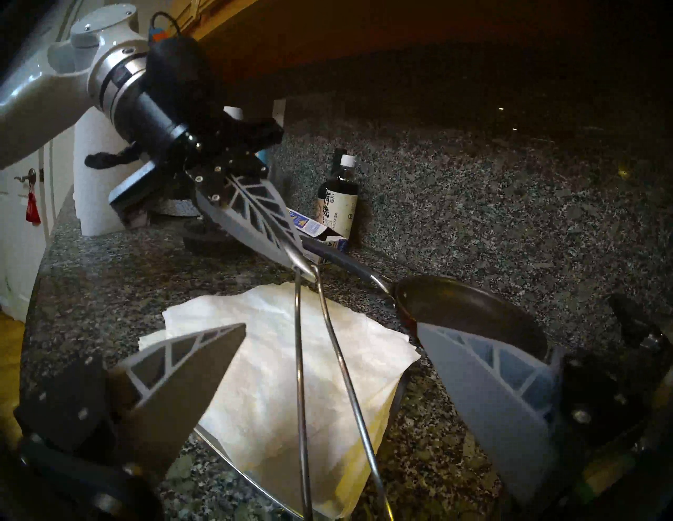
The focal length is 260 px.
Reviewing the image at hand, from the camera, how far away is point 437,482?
158 mm

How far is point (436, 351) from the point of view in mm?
98

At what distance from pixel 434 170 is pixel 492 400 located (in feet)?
1.627

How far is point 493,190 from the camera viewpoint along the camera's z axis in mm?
418

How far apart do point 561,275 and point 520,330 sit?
128 mm

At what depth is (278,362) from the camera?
186mm

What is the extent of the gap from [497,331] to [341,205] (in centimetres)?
36.1

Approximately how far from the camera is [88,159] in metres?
0.159

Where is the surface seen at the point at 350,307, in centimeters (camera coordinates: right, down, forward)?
(2.7, 7.2, 36.9)

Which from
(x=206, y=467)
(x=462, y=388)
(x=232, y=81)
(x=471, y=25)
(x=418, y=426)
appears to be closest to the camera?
(x=462, y=388)

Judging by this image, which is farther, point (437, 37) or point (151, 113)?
point (437, 37)

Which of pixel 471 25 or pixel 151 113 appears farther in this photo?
pixel 471 25

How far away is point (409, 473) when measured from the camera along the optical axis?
0.535 ft

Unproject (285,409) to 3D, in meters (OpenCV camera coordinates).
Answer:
(-0.028, 0.091, 0.147)

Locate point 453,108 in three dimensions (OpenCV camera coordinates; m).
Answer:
(0.227, -0.282, 0.441)

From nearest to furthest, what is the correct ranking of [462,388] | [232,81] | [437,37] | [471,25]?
1. [462,388]
2. [471,25]
3. [437,37]
4. [232,81]

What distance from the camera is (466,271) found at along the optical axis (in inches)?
18.57

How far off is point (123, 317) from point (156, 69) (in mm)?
254

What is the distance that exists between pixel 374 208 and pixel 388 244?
91 millimetres

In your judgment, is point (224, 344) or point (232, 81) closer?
point (224, 344)

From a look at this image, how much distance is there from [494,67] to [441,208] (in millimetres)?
271

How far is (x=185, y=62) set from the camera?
0.425 feet

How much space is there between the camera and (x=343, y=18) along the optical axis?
1.344ft
